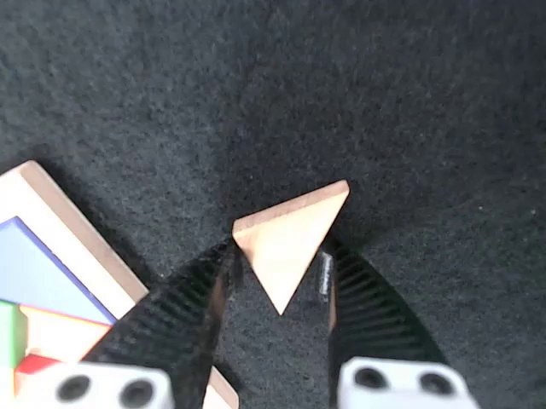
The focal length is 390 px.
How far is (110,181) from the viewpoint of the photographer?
0.382ft

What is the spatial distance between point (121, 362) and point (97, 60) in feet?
0.24

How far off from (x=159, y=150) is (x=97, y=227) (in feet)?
0.12

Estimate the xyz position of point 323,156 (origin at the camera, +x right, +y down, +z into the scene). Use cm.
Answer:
(1.6, -1.2, 10.9)

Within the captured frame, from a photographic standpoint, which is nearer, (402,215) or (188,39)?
(188,39)

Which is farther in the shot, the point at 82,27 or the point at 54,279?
the point at 54,279

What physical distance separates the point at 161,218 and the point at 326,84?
64 millimetres

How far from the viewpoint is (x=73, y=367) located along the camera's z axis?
0.08 m

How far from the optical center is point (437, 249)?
4.85 inches

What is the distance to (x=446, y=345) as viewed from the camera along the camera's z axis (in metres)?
0.14

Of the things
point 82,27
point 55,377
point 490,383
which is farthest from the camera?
point 490,383

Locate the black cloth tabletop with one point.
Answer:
(409,102)

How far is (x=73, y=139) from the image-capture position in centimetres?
11.0

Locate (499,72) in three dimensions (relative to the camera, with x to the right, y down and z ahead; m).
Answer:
(0.057, -0.031, 0.096)

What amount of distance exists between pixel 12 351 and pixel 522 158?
17.7cm

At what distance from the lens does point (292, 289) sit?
0.13 metres

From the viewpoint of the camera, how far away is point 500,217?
0.12 metres

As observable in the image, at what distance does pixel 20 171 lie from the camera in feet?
0.35
